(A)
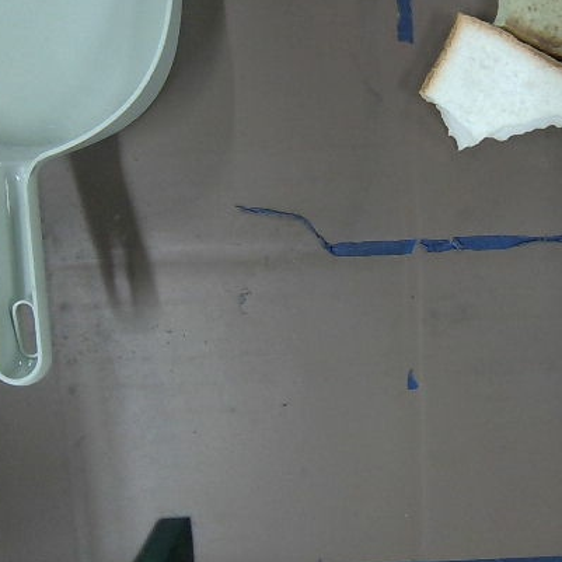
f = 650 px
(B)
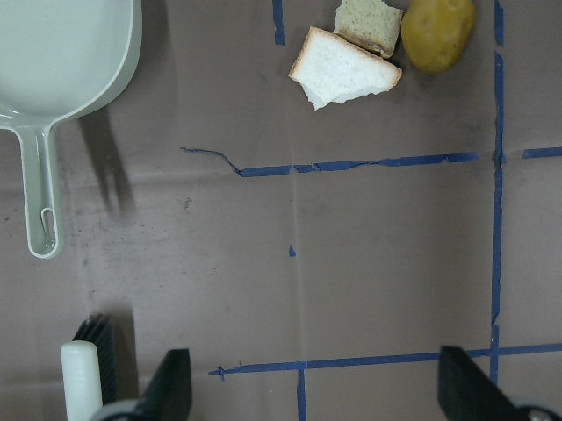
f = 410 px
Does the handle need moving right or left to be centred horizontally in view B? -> Right.
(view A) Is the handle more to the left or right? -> Left.
